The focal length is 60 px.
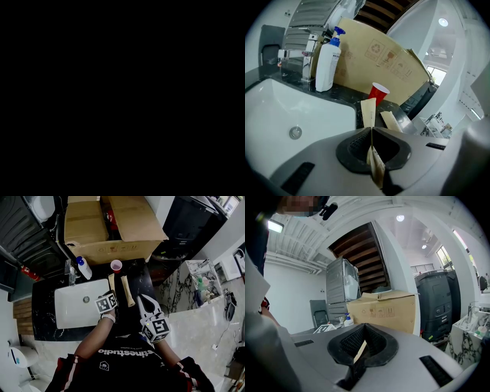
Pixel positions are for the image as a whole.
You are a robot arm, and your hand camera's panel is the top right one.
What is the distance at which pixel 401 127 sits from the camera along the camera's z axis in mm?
202

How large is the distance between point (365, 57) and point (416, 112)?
1.412m

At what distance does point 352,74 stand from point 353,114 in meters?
0.165

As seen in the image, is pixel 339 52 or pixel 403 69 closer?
pixel 339 52

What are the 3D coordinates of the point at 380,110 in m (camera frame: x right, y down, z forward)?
(0.052, 0.050, 0.233)

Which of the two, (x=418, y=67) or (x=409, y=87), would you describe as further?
(x=409, y=87)

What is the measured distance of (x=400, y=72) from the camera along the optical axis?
23.5 cm

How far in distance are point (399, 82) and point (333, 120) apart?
1.001 feet

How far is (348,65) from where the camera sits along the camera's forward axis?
21.8 centimetres

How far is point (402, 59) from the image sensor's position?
0.198 meters

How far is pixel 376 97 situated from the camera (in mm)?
211

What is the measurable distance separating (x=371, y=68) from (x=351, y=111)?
0.582 ft

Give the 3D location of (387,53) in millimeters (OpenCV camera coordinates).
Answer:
(74, -165, 191)

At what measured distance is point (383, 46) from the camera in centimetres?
17.4

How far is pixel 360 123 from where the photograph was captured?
151 millimetres

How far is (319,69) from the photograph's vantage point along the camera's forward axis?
5.41 inches

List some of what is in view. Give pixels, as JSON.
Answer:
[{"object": "thin tan sachet", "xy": [370, 111]}]

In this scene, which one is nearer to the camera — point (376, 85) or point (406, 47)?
point (376, 85)
